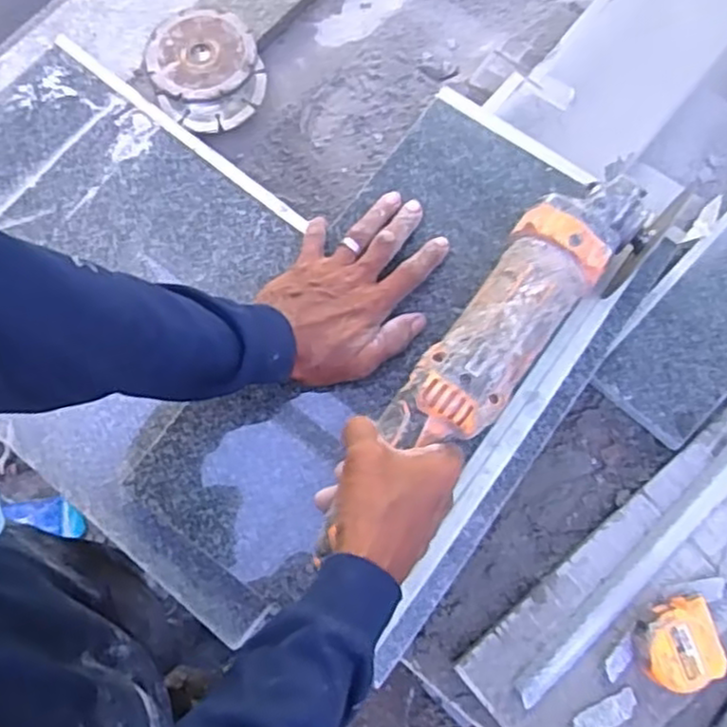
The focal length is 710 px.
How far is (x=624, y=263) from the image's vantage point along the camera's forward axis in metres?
0.556

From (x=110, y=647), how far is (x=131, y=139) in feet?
1.415

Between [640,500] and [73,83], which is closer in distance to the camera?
[640,500]

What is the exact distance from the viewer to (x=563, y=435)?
0.599 meters

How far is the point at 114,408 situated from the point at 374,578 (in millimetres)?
287

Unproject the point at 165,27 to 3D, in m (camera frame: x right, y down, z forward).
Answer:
(-0.194, -0.329, 0.694)

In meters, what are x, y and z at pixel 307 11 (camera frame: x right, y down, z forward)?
(-0.057, -0.356, 0.718)

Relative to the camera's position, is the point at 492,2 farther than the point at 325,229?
Yes

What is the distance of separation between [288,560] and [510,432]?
7.64 inches

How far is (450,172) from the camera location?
607mm

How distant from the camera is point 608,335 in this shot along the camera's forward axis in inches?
22.28

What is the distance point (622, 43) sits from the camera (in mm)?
652

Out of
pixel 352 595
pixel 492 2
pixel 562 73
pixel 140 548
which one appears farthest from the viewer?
pixel 492 2

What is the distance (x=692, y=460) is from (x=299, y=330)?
0.328 m

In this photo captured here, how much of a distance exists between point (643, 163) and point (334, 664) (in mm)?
499

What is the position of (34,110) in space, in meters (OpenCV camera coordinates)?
(-0.305, -0.235, 0.657)

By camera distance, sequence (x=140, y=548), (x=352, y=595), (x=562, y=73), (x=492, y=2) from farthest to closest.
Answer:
(x=492, y=2) → (x=562, y=73) → (x=140, y=548) → (x=352, y=595)

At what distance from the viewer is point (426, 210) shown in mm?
599

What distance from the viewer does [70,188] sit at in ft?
2.089

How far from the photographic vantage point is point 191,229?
0.623 meters

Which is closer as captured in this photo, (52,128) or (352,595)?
(352,595)

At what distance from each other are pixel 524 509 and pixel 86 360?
1.181 ft

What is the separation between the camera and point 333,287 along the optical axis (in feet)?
1.801
